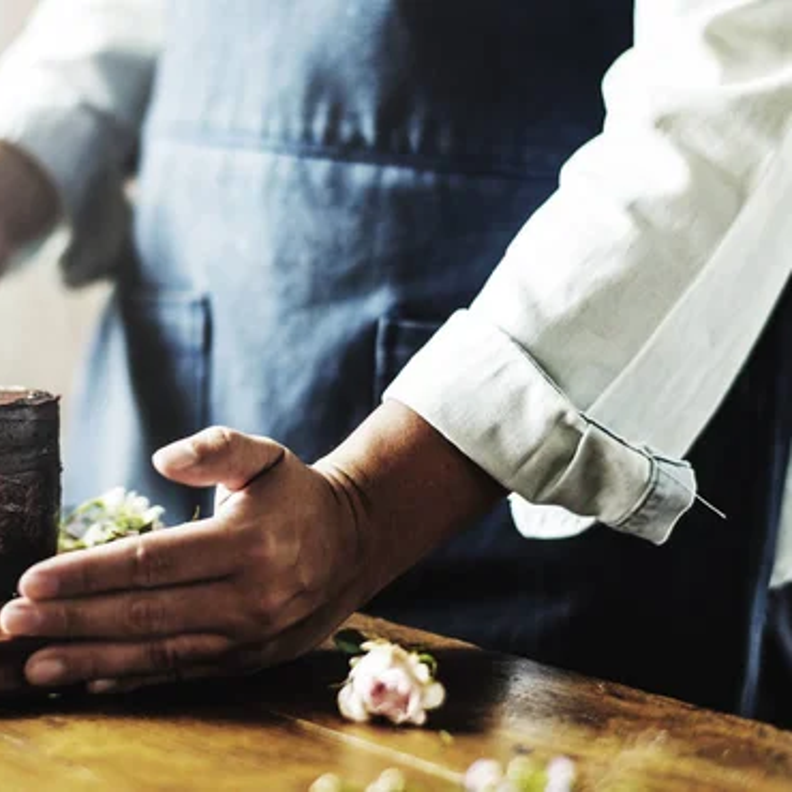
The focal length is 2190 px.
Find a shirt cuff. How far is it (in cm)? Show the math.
Pixel: (538, 437)
Endpoints: (418, 354), (671, 531)
Apparent span = √((671 - 418)² + (531 - 354)²) = 309 px
Physical span ≈ 14.6 cm
Depth = focal length × physical span / apparent span = 2190 × 14.6 / 309 = 103.5 cm
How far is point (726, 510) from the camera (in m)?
1.215
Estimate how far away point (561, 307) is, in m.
1.042
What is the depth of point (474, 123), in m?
1.243
